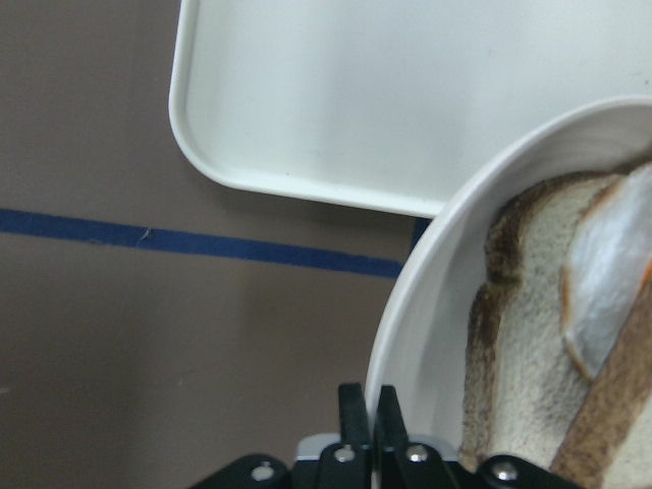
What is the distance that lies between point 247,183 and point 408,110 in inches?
3.65

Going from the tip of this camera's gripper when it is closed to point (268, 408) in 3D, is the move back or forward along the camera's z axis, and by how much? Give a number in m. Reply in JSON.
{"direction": "forward", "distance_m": 0.083}

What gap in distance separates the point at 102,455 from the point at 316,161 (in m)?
0.173

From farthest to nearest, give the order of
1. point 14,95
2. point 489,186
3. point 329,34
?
point 329,34 → point 14,95 → point 489,186

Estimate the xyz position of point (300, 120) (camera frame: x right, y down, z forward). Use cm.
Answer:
(-1.4, -6.0, 22.6)

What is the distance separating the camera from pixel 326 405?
0.829 feet

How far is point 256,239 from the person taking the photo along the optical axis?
23.0cm

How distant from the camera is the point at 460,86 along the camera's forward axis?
0.250m

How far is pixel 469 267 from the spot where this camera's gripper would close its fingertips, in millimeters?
66

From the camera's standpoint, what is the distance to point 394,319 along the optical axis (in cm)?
15.5

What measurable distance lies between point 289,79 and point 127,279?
0.119m

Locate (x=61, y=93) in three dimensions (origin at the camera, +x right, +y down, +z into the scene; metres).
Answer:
(-0.111, -0.064, 0.196)

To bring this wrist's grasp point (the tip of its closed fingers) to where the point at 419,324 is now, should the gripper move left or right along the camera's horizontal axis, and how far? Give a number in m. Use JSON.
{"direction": "right", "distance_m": 0.020}

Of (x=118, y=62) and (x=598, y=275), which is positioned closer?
(x=598, y=275)

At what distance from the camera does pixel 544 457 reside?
17.3 cm

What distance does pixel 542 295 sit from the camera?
0.176 m

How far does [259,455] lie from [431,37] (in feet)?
0.706

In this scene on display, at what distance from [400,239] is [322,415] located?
4.05 inches

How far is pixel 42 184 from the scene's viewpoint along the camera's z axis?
198mm

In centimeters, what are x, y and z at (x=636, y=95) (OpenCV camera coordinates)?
(18.9, -9.3, 28.9)

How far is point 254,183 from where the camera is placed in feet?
0.717

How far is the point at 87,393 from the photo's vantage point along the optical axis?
216mm

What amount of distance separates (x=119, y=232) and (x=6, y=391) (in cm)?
8.5

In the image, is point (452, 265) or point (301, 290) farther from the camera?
point (301, 290)

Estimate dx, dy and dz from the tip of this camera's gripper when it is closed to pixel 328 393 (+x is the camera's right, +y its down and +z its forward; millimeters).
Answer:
(-13, 21, 92)

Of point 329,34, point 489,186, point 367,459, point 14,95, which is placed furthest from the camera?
point 329,34
